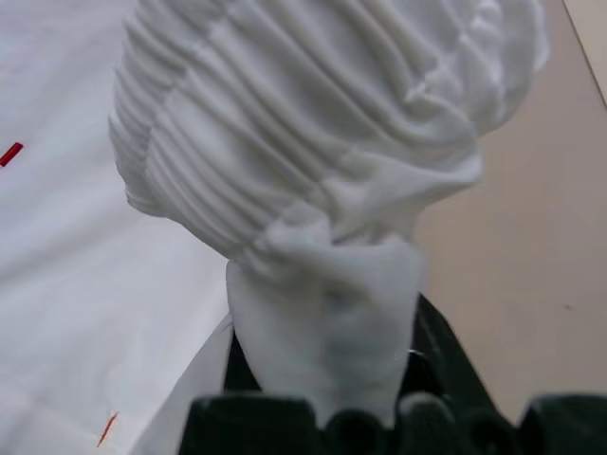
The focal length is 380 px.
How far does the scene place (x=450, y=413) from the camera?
0.058m

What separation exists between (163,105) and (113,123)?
14mm

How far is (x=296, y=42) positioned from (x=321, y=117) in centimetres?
1.5

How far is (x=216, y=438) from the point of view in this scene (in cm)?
5.1

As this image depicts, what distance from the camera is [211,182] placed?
7.7 cm

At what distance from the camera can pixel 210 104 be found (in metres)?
0.077

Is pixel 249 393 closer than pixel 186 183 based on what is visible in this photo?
Yes

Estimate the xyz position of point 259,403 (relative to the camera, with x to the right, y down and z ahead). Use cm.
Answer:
(-0.6, 2.6, 5.4)

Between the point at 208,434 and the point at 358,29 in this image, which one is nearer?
the point at 208,434

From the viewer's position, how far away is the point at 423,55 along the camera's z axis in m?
0.077

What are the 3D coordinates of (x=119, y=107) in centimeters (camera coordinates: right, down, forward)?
(-4.1, -2.7, 8.4)

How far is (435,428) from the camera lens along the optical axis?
0.055 meters

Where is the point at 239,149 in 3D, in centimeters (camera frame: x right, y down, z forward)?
(-1.2, -1.6, 7.7)

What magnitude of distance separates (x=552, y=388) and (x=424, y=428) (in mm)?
178

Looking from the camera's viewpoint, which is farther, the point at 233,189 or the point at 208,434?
the point at 233,189

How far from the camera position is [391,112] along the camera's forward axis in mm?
77

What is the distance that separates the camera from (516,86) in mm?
90

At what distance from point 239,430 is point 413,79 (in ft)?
0.234

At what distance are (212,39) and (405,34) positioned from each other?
0.127ft

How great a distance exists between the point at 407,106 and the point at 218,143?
0.040m

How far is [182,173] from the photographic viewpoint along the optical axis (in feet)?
0.259
